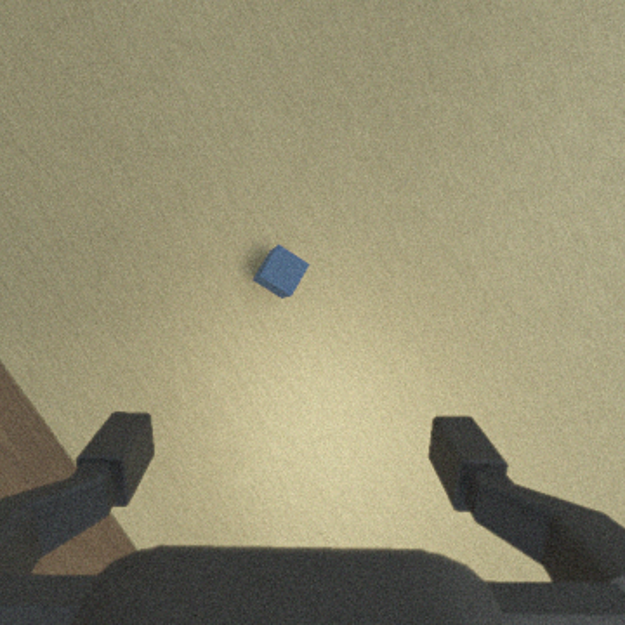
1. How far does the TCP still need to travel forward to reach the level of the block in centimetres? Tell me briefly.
22.5cm.
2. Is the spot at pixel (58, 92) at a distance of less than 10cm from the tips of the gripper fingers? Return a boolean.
False
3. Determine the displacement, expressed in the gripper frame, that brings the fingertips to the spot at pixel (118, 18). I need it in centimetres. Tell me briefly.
Roughly 13.6cm to the left, 18.7cm up and 28.2cm forward.
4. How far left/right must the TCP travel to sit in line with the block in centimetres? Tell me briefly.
Something like 0.8cm to the left.
